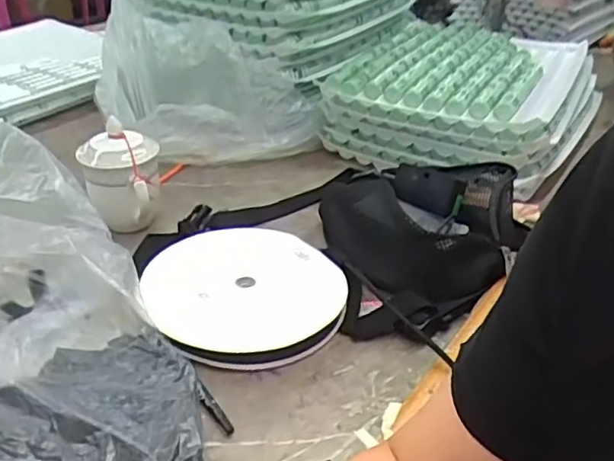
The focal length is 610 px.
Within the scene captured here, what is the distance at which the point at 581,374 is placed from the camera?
9.65 inches

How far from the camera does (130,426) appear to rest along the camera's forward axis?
1.471 ft

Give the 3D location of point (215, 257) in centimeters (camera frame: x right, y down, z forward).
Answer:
(-9.2, 2.7, 61.3)

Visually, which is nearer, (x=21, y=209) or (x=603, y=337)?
(x=603, y=337)

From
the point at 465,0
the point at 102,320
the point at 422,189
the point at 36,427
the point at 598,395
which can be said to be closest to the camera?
the point at 598,395

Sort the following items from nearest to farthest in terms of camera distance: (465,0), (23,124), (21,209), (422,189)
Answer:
1. (21,209)
2. (422,189)
3. (23,124)
4. (465,0)

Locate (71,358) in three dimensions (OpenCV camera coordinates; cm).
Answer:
(-19.7, 10.7, 51.7)

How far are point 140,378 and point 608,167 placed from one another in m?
0.388

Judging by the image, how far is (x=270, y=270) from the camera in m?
0.609

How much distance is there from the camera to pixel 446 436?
1.102 ft

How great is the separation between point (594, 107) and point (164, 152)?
0.711 m

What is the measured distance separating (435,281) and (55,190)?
398 mm

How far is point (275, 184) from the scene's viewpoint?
0.829 metres

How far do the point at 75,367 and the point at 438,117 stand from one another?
53.6cm

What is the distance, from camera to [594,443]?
0.241 meters

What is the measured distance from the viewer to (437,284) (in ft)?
1.947

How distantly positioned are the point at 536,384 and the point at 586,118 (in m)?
0.827

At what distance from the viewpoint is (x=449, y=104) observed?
0.803m

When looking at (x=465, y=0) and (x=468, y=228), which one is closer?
(x=468, y=228)

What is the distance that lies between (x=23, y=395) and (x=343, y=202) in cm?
38.1

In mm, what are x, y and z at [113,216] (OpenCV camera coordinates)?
(-219, -16, 698)

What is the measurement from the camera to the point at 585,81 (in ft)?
3.301

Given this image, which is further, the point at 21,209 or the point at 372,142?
the point at 372,142
